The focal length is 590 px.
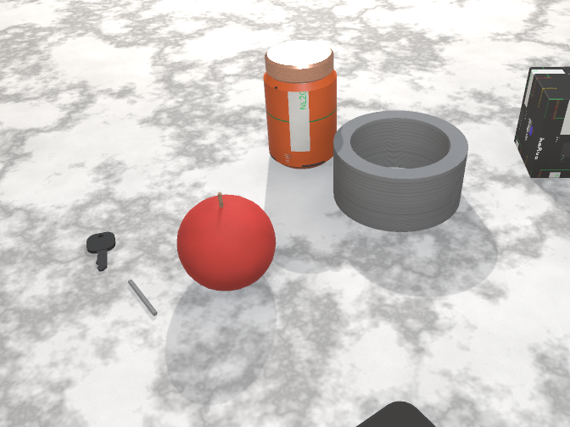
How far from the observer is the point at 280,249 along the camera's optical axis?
0.43m

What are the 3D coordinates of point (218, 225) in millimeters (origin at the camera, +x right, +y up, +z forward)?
(-41, -8, 363)

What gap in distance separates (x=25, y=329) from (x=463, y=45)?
580 millimetres

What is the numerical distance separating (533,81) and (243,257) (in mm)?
289

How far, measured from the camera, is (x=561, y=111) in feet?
1.46

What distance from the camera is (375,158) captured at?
500mm

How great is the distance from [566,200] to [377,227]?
15.4 cm

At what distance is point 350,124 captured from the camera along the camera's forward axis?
1.552 feet

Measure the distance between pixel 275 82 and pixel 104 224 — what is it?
0.573 feet

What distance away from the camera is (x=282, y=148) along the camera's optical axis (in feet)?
1.64

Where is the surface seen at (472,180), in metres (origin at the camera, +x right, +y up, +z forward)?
(0.156, 0.027, 0.486)

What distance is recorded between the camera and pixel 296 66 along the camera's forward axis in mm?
453

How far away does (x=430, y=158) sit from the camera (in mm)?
484

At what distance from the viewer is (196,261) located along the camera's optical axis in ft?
1.20

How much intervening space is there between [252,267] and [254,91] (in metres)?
0.32

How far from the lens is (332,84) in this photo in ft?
1.55

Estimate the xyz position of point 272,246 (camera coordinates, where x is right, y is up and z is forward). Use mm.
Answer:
(-8, -22, 382)
